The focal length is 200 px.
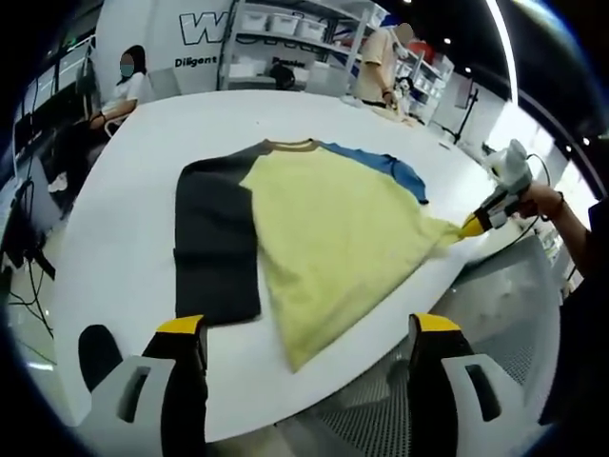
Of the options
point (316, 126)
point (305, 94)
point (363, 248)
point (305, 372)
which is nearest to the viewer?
point (305, 372)

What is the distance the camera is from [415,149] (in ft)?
2.354

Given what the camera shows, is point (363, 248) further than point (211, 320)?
Yes

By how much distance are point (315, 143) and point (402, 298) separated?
0.395 meters

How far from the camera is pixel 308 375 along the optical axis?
14.9cm

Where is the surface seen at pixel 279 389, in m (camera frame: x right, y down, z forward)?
(-0.027, 0.142, 0.135)

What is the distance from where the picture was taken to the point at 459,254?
0.316 m

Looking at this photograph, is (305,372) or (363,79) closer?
(305,372)

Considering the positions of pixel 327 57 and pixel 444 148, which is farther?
pixel 327 57

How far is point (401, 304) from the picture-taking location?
22.2 cm

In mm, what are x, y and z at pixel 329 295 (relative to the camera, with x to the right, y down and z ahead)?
(22, 72, 210)

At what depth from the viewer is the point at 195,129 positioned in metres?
0.421

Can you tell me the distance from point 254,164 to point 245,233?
160 mm

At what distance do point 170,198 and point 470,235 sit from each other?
492mm

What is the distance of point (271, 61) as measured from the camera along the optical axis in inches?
77.59

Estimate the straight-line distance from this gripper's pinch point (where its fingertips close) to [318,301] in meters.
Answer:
0.083

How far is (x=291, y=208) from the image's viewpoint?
0.286 metres

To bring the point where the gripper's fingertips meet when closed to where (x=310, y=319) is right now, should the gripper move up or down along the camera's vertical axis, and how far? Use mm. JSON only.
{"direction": "down", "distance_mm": 40}

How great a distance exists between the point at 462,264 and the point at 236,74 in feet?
7.338

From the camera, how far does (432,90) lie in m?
3.075

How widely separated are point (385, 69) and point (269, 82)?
1255mm

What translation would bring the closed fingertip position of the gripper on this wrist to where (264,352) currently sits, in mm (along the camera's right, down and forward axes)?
(-39, 63, 32)

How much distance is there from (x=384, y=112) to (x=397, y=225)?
3.876 ft

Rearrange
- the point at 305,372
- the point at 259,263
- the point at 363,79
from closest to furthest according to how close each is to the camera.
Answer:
the point at 305,372, the point at 259,263, the point at 363,79

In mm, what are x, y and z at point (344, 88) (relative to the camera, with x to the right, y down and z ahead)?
(460, -1822, 2138)

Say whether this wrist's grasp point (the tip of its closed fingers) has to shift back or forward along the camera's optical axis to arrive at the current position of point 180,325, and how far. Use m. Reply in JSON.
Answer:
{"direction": "back", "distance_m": 0.043}

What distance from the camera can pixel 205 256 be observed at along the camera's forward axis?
0.662ft
